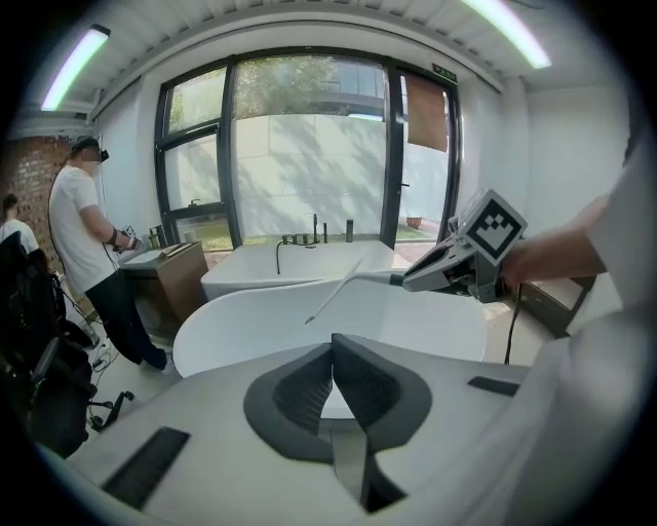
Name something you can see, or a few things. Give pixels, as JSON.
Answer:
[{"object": "squeegee", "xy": [338, 291]}]

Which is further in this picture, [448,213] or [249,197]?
[448,213]

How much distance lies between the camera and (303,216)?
1505mm

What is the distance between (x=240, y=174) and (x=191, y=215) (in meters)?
0.679

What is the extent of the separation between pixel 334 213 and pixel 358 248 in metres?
0.459

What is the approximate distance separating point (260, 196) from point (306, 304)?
45.23 inches

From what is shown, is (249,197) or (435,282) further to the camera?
(249,197)

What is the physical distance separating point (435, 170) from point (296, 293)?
79.78 inches

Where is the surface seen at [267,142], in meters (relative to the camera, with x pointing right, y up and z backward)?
(-0.568, 1.104, -1.150)

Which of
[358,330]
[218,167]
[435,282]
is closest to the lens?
[435,282]

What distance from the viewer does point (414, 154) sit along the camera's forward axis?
1.365m

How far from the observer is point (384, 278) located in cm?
28.7

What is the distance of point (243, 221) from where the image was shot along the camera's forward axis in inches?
56.01

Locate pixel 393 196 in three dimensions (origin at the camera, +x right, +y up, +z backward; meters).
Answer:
(0.677, 0.701, -1.496)

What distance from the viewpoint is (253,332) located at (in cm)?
82.9

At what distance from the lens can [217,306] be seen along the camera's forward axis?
2.293 feet

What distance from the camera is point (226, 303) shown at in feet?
2.419

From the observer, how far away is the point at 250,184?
1.289 metres
